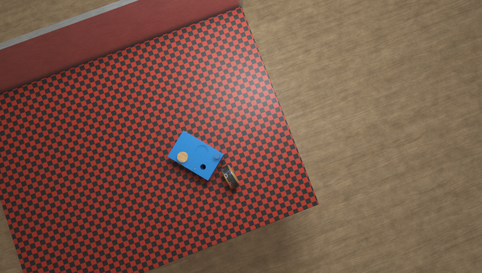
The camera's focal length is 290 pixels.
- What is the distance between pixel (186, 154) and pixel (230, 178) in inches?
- 7.1 in
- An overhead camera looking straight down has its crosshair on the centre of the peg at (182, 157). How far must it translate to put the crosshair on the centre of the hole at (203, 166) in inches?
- 3.2 in
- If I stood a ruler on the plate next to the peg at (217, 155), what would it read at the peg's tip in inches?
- 0.6 in
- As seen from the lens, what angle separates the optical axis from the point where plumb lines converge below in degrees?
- 4 degrees
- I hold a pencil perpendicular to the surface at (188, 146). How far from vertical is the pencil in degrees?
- 0 degrees
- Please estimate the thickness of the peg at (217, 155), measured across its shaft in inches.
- 0.8 in
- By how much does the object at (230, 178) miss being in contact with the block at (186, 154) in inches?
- 0.7 in
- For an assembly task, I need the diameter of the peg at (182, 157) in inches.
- 1.5 in
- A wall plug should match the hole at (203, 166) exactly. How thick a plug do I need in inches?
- 0.8 in
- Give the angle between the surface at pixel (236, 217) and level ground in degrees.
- 0 degrees
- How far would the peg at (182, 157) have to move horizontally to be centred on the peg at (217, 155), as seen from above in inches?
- 5.0 in
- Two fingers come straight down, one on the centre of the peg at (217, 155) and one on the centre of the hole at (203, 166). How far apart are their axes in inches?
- 2.6 in
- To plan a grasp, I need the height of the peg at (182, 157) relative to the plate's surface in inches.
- 0.3 in
